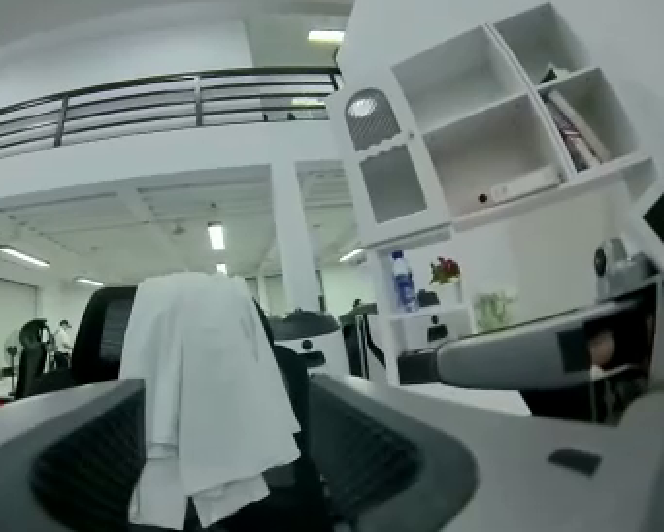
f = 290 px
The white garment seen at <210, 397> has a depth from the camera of 0.39 m.
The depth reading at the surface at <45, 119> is 1.77 m.
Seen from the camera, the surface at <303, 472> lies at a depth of 0.52 m.
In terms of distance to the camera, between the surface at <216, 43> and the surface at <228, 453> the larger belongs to the surface at <216, 43>.
